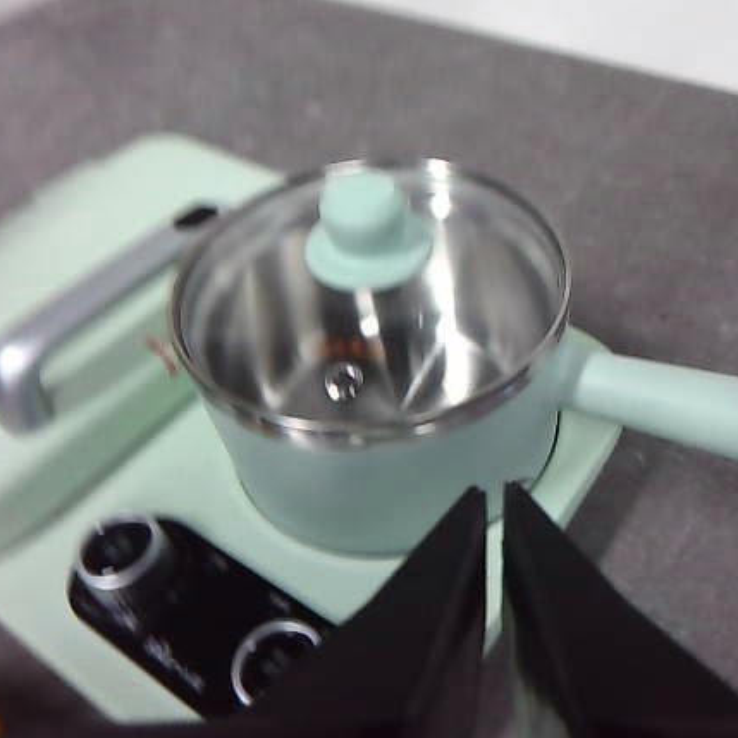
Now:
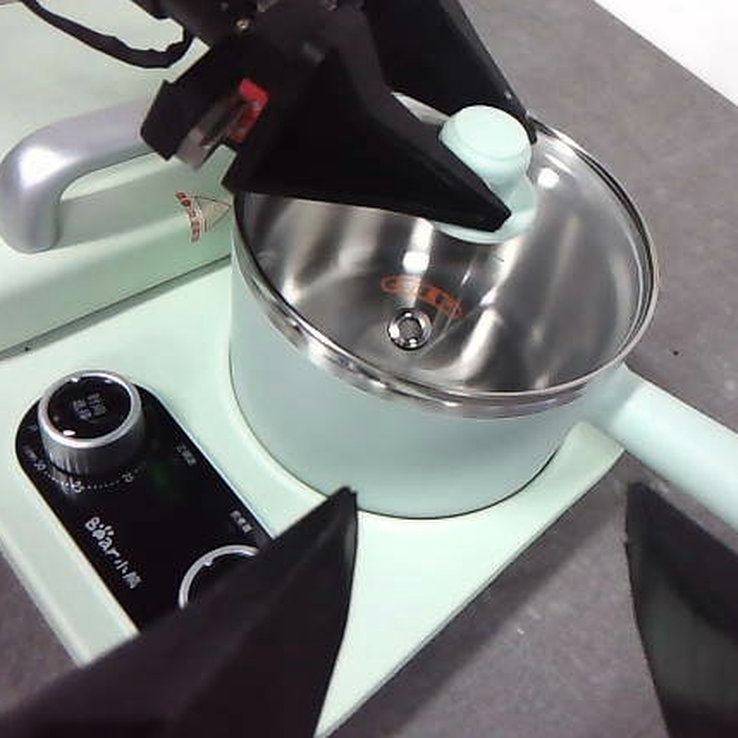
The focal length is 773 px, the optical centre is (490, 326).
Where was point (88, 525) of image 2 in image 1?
[149, 651]
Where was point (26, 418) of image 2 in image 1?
[71, 577]
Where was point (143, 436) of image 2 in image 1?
[174, 557]
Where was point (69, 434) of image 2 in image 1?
[109, 575]
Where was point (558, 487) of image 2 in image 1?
[565, 475]
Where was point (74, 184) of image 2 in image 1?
[49, 364]
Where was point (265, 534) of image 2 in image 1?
[301, 605]
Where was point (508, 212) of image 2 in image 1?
[406, 249]
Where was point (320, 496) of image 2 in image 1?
[347, 557]
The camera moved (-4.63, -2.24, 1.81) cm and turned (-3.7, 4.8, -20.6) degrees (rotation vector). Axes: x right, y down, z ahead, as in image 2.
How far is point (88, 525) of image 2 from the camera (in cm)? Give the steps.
Match in image 1: (149, 651)
Lens distortion: small
With the camera's turn undone = (149, 651) rotated by (3.7, -4.8, 20.6) degrees = (-11, 454)
Shift in x = -11 − 88 = -99 px
Pixels from centre = -11 − 490 = -501 px
Depth = (focal length × move right − pixels from centre × move ahead) ÷ shift = (773 × (-4.63) − (-501) × 1.81) ÷ (-99) = (-3578.99 − (-906.81)) ÷ (-99) = -2672.18 ÷ (-99) = 27.0 cm
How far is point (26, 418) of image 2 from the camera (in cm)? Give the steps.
Match in image 1: (71, 577)
Lens distortion: small
With the camera's turn undone = (71, 577) rotated by (3.7, -4.8, 20.6) degrees = (-66, 355)
Shift in x = -66 − 26 = -92 px
Pixels from centre = -66 − 490 = -556 px
Depth = (focal length × move right − pixels from centre × move ahead) ÷ shift = (773 × (-4.63) − (-556) × 1.81) ÷ (-92) = (-3578.99 − (-1006.36)) ÷ (-92) = -2572.63 ÷ (-92) = 28.0 cm
